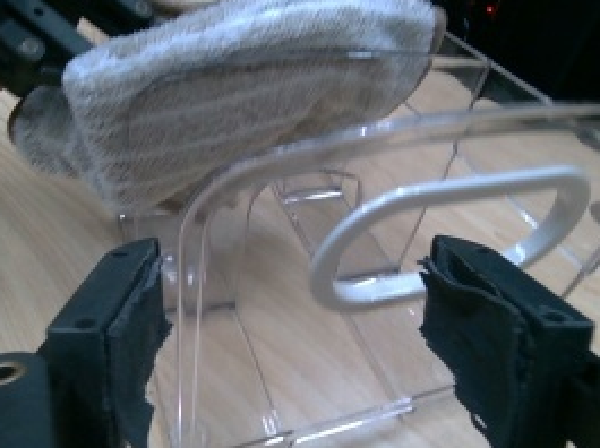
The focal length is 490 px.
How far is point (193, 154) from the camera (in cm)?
18.0
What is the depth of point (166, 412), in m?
0.20
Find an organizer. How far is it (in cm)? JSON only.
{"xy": [297, 363], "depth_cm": 22.9}
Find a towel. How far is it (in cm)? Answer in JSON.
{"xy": [286, 64], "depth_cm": 16.5}
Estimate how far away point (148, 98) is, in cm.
16.0
